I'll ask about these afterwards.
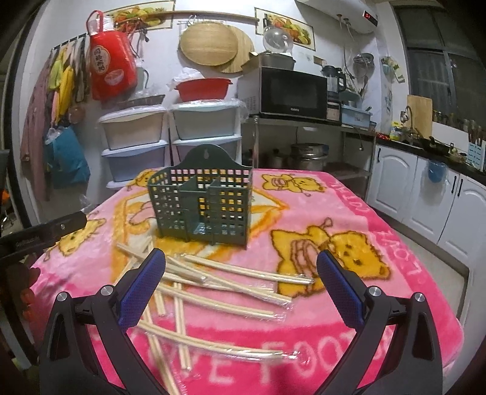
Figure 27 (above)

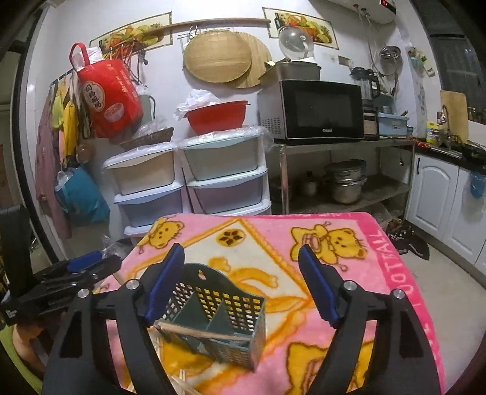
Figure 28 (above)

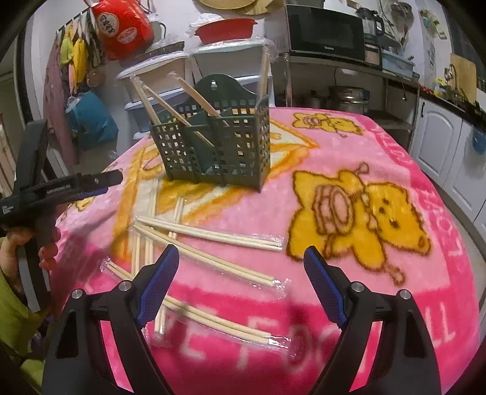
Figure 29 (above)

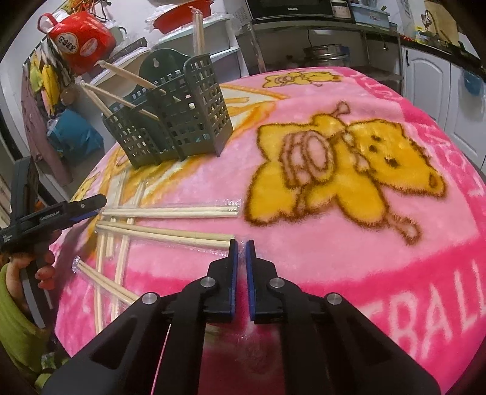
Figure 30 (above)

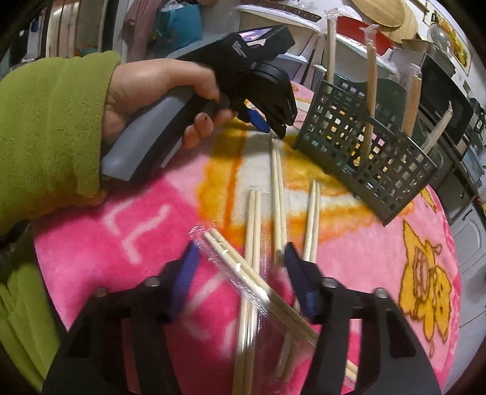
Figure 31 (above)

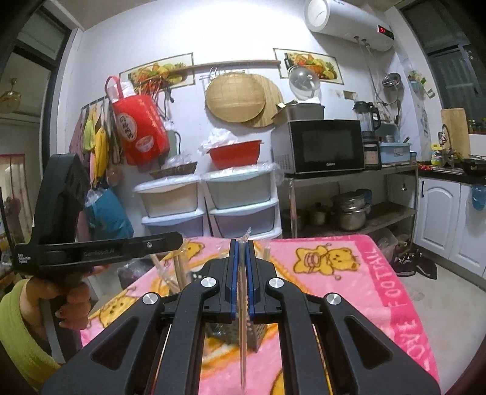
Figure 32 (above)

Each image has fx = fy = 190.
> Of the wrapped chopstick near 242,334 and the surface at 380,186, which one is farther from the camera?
the surface at 380,186
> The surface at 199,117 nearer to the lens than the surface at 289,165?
no
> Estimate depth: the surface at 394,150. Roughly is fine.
~950 mm
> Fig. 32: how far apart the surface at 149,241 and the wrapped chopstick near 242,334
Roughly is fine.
~115 mm
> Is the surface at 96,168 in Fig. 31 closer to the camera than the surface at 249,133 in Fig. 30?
yes
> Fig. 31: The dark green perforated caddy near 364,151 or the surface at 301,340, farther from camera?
the dark green perforated caddy near 364,151
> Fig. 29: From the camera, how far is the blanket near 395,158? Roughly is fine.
~297 mm
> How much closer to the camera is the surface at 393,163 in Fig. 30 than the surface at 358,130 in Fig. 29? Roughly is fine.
272 mm
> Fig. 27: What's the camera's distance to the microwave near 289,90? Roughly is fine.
~821 mm
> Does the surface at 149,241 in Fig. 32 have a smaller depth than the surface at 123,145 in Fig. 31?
no
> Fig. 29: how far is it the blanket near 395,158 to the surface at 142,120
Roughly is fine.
~978 mm
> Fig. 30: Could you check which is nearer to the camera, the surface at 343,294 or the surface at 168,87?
the surface at 343,294
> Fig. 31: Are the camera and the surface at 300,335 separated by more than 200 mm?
no
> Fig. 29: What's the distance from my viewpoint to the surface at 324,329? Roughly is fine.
~115 mm
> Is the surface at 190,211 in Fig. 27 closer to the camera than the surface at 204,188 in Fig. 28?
yes
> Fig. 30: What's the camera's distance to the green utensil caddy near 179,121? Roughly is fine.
~199 mm
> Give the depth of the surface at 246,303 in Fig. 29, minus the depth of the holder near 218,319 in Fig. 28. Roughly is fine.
-72 mm
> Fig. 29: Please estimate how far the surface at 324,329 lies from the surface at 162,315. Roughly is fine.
~142 mm
